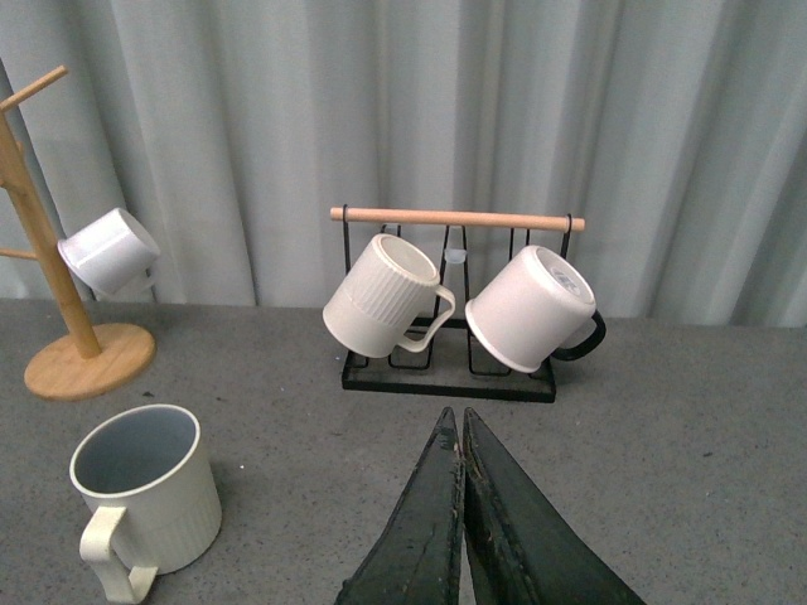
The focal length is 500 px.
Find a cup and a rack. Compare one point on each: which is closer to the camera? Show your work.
Cup: pixel (141, 473), depth ≈ 37.6 cm
Rack: pixel (455, 366), depth ≈ 56.7 cm
Compare the depths: 37.6 < 56.7
Closer to the camera: cup
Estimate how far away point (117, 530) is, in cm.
31.4
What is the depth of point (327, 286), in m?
0.658
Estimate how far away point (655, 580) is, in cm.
35.7
